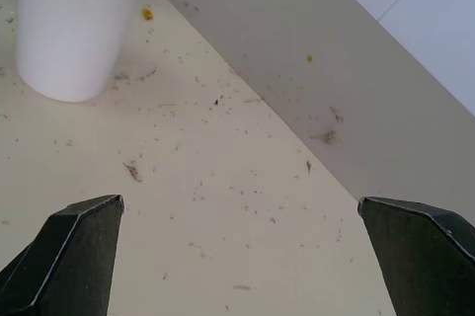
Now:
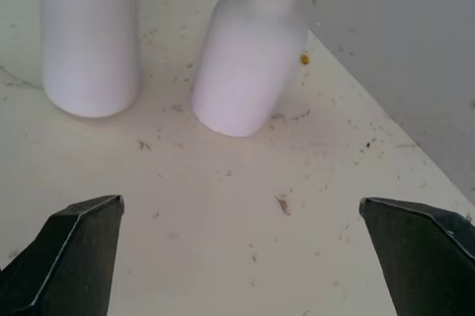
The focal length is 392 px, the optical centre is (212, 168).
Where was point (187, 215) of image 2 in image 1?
[21, 197]
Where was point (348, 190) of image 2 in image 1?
[199, 149]
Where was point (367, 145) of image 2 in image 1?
[216, 102]
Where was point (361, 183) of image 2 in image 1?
[213, 141]
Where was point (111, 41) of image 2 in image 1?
out of view
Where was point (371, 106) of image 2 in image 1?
[217, 62]
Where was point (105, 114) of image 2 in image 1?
out of view
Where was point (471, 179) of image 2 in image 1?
[308, 128]
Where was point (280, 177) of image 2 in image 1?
[128, 142]
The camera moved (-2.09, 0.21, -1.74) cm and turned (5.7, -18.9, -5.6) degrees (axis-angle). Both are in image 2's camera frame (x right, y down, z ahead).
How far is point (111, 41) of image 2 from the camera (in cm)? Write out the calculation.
In image 1: out of view, so can't triangulate
Depth by eye ≈ 28.2 cm
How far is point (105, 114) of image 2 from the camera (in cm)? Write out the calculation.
In image 1: out of view, so can't triangulate
Depth by eye ≈ 33.0 cm
